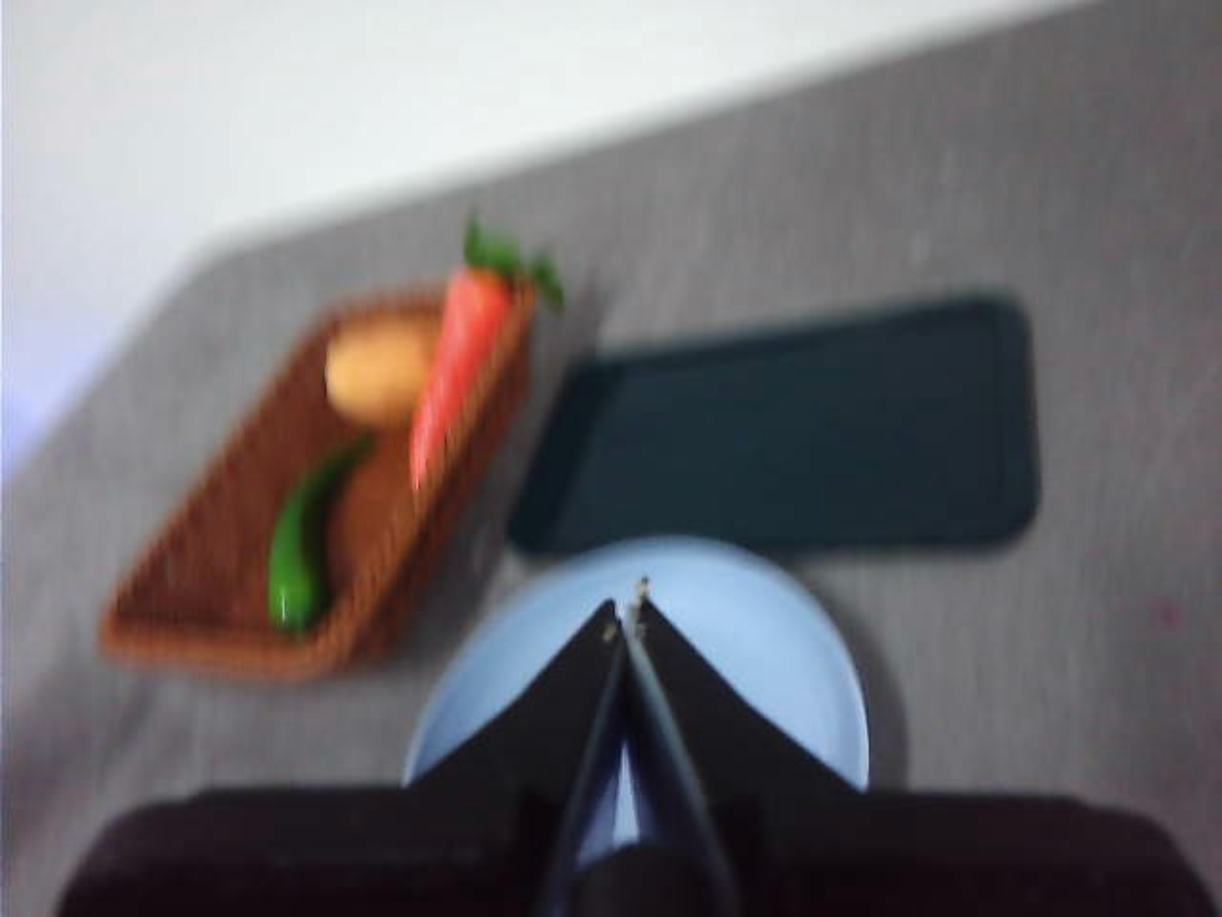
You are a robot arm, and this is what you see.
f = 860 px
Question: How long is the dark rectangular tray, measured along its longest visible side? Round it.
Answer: Around 27 centimetres.

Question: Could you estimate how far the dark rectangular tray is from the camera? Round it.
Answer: Around 44 centimetres.

